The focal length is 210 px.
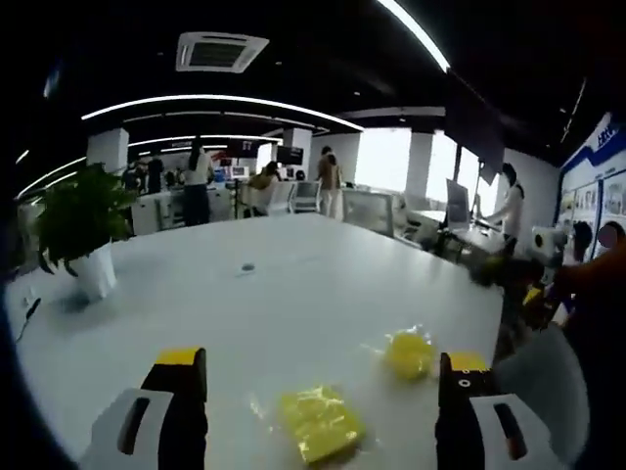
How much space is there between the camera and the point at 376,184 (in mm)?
4652

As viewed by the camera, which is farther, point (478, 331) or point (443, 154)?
point (443, 154)

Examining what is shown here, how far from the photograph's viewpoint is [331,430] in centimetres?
15.4

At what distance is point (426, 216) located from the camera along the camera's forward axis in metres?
2.014

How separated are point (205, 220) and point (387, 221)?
2.228 m

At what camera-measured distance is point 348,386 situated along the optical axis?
0.811 feet

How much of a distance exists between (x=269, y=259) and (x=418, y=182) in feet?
14.000

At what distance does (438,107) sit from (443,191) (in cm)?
171.6

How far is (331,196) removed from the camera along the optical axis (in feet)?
11.252

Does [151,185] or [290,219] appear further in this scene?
[151,185]

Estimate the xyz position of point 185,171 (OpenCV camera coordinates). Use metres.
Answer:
(-1.764, -1.032, 2.065)

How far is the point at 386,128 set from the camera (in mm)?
4097

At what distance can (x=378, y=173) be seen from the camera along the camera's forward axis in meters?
4.554

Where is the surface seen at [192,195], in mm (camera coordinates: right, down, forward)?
(-1652, -721, 2156)

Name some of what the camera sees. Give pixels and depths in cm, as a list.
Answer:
- flat yellow silicone block (318, 423): 16.1 cm
- rounder yellow block (409, 353): 26.0 cm

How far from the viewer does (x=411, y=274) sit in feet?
1.993

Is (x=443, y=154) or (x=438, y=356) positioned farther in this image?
(x=443, y=154)

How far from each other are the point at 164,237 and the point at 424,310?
0.935 meters
